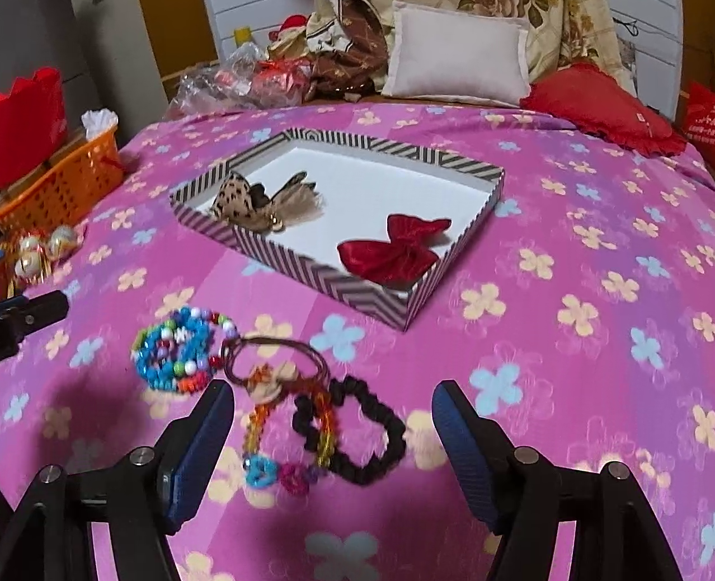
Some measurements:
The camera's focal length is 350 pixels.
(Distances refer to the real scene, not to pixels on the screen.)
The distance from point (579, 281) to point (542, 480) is 10.1 in.
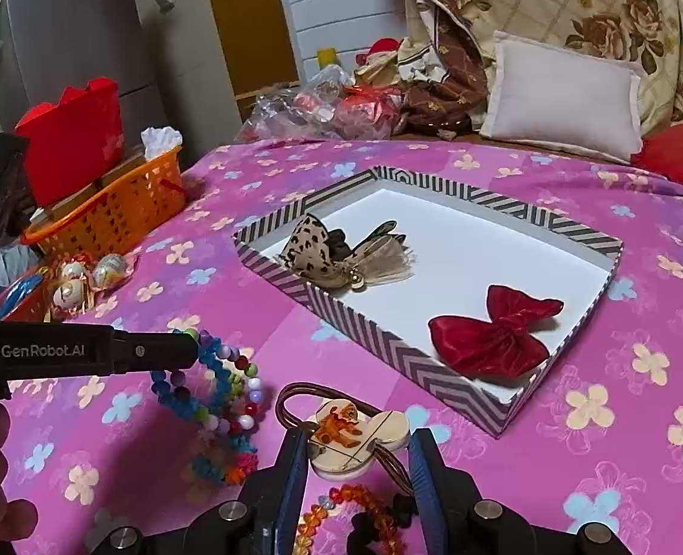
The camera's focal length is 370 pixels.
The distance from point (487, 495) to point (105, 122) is 27.5 in.
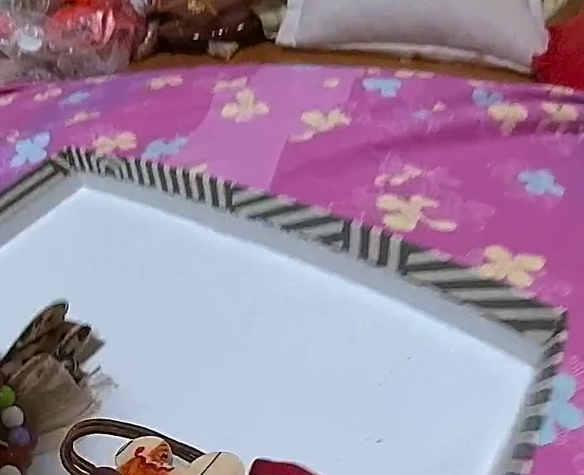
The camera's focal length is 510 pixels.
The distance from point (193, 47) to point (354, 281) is 24.6 in.
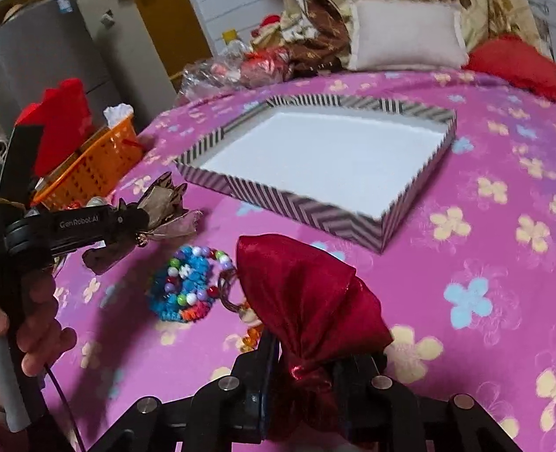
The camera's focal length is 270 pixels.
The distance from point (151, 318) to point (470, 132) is 17.4 in.
